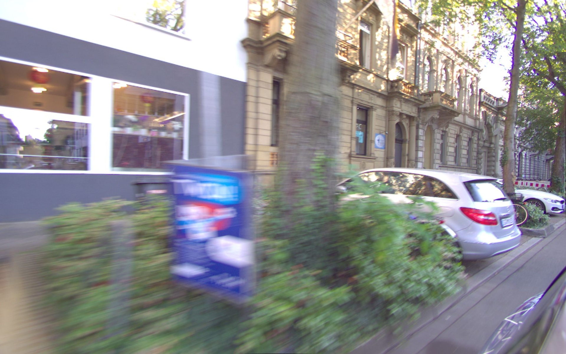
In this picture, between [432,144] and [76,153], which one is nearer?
[76,153]

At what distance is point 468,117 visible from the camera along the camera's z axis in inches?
836

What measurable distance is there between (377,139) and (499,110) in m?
19.0

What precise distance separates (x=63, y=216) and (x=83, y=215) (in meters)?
0.54

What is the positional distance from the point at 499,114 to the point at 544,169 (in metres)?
23.5

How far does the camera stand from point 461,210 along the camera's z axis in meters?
4.41

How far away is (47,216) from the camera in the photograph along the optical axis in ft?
12.6

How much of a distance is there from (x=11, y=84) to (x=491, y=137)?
31993mm

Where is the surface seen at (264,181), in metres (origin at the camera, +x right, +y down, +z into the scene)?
(-0.09, 0.05, 1.86)

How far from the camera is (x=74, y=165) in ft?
22.0

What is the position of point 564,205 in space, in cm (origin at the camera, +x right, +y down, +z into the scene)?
(1105, 119, 1132)

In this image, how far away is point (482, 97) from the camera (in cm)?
2334

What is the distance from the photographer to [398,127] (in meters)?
16.4

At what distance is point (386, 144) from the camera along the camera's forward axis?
1472 cm

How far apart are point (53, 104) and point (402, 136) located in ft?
52.4

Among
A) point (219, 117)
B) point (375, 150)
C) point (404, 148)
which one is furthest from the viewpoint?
point (404, 148)

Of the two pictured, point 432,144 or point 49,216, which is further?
point 432,144

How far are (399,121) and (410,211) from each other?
12.7 metres

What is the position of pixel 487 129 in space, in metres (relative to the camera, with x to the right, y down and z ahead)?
(17.60, -3.55, 24.77)

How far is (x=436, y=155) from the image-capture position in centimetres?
1791

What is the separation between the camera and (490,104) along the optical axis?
934 inches

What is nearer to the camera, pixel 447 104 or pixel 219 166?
pixel 219 166

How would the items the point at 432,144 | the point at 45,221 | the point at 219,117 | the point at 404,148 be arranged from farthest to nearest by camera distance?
the point at 432,144 > the point at 404,148 > the point at 45,221 > the point at 219,117
